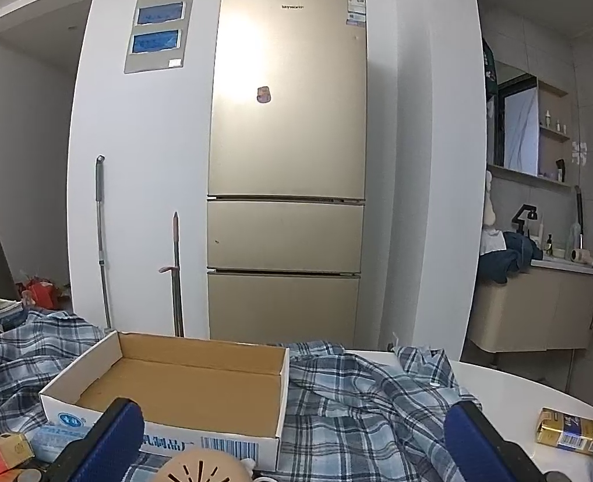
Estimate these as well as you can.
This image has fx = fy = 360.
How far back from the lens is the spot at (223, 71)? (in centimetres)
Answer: 111.9 centimeters
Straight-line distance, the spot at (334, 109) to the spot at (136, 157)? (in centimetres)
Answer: 104.6 centimeters
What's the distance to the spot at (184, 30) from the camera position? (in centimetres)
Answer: 156.7 centimeters
